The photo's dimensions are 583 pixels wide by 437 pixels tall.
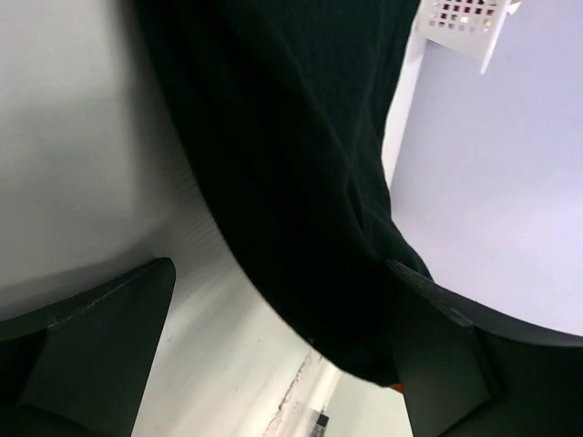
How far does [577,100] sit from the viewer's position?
0.624m

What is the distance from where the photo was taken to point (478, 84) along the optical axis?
26.46 inches

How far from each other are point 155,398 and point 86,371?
3.98 inches

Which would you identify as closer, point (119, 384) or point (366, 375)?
point (119, 384)

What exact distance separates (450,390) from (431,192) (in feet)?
2.621

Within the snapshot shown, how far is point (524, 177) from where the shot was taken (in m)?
0.721

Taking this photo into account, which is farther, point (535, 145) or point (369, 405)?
point (369, 405)

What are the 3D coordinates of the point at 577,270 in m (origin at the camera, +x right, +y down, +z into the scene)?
(0.622, 0.100, 0.753)

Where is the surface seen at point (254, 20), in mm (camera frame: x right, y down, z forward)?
(-10, -61, 106)

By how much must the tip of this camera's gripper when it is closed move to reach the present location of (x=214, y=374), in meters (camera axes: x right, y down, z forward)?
(-0.042, 0.082, 0.083)

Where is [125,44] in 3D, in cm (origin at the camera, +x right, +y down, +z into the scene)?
(-4.5, -5.1, 9.9)

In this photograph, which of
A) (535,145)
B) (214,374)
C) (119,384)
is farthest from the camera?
(535,145)

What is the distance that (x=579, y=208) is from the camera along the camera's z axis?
0.702 metres

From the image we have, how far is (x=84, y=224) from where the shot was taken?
105 millimetres

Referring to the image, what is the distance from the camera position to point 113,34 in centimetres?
9.5

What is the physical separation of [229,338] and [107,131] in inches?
6.66

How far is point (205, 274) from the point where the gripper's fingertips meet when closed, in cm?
4.9

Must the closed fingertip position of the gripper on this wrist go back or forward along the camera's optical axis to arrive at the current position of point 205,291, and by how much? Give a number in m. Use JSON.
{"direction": "forward", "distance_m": 0.038}

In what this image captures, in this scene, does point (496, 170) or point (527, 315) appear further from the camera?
point (527, 315)

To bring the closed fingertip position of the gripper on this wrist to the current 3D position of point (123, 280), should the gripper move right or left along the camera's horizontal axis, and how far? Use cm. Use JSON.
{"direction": "left", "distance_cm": 4.6}

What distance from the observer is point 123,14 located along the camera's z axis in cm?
9.5

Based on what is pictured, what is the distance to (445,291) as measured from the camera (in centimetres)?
10.3

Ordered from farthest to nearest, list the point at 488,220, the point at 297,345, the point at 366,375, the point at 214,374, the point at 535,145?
the point at 488,220 → the point at 535,145 → the point at 297,345 → the point at 214,374 → the point at 366,375

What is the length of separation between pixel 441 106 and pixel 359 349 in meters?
0.703

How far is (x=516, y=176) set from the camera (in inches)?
28.56

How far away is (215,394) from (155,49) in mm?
221

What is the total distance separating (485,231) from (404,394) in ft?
2.645
